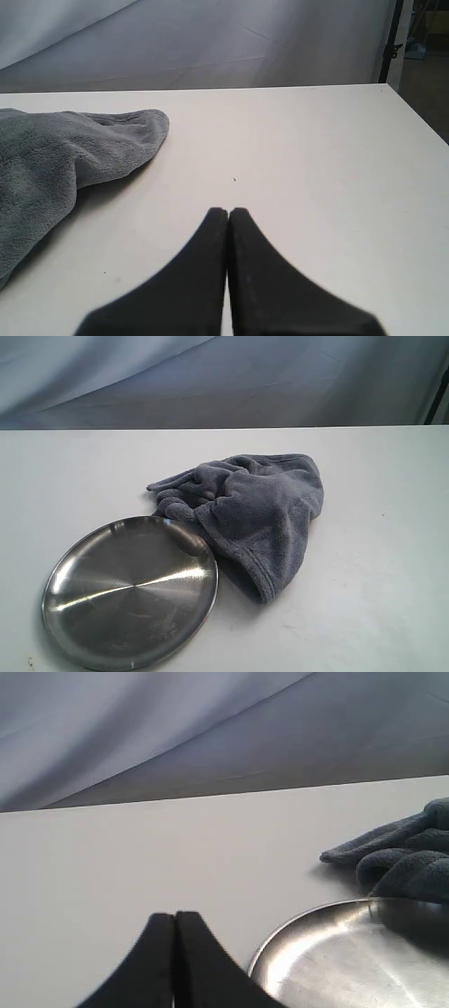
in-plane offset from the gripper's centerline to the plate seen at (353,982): Right: 5.4 in, then down: 5.7 in.
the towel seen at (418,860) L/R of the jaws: Right.
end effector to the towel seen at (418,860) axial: 10.0 in.
